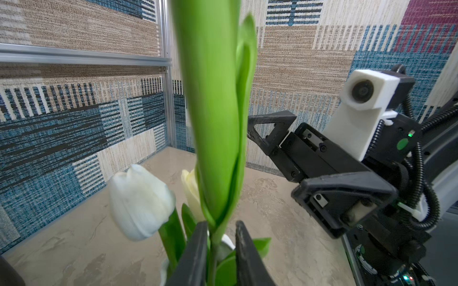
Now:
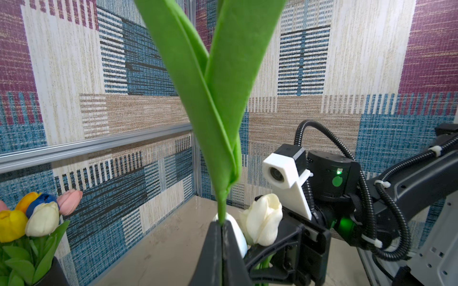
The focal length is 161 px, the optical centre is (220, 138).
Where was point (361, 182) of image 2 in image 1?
moved
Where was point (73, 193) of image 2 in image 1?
out of view
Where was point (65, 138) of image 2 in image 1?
out of view
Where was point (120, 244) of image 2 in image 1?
[74, 192]
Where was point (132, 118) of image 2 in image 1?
[70, 32]
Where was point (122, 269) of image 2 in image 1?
[77, 216]
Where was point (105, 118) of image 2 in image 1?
[20, 18]
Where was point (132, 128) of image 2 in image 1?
[73, 48]
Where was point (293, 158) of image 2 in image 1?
moved
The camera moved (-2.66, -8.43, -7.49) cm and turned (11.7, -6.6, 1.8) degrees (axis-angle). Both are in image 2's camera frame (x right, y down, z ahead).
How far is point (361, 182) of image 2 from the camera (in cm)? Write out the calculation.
Same point in image 1: it moved, so can't triangulate
Depth by eye ≈ 24.4 cm
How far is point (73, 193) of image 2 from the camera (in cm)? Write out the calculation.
Same point in image 1: out of view, so can't triangulate
Depth by eye ≈ 31.2 cm
